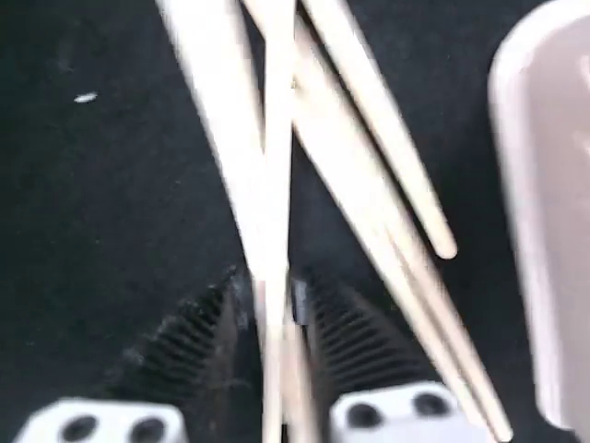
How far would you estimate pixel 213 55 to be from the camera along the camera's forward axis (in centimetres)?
9.6

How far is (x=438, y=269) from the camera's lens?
0.123m

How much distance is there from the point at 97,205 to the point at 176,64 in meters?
0.041

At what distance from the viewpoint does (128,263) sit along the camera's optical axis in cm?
11.3

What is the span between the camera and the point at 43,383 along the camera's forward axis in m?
0.124

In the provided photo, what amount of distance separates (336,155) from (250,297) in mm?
46

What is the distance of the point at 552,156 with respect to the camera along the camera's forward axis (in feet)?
0.364

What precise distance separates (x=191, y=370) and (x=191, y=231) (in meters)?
0.037

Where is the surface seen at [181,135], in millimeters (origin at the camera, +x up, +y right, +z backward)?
(21, -30, -102)

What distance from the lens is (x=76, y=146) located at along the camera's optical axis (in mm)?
101

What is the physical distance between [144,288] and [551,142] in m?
0.116

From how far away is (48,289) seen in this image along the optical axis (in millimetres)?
113

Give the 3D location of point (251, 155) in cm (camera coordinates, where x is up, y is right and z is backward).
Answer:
(1.7, -1.3, -10.4)

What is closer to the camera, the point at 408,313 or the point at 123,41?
the point at 123,41

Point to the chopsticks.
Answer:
[277,185]

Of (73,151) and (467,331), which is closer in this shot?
(73,151)

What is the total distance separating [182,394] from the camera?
8.3 cm
